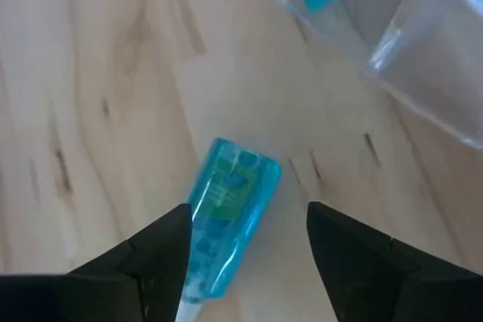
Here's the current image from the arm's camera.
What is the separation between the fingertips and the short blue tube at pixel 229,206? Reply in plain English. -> Something like 1.8 cm.
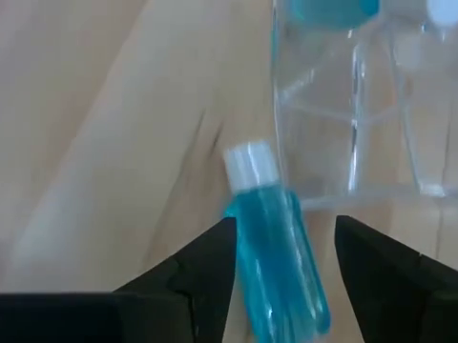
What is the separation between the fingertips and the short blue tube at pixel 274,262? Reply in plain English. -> Something like 3.4 cm.
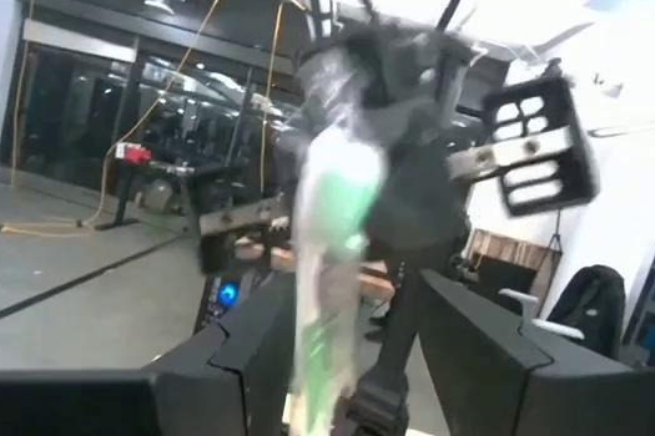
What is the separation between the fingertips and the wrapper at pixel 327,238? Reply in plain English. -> Something like 1.7 cm.
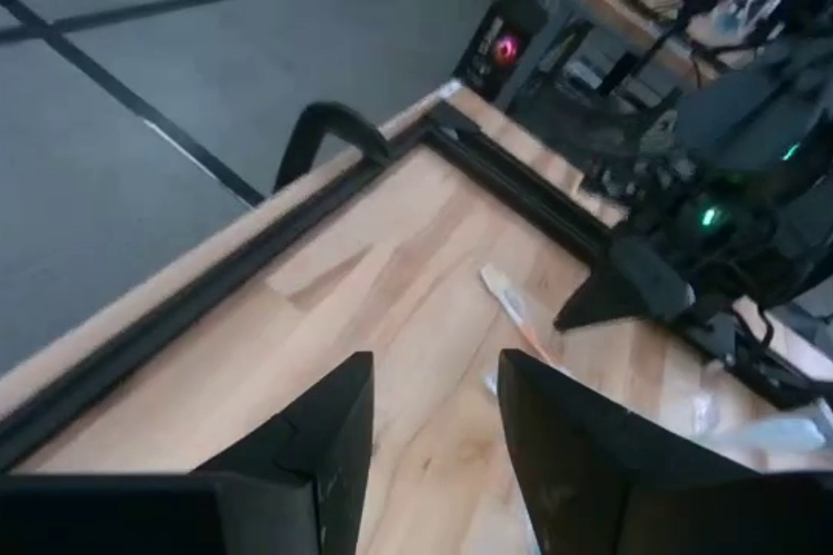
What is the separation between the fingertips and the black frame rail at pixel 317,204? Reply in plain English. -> Something like 33.9 cm.
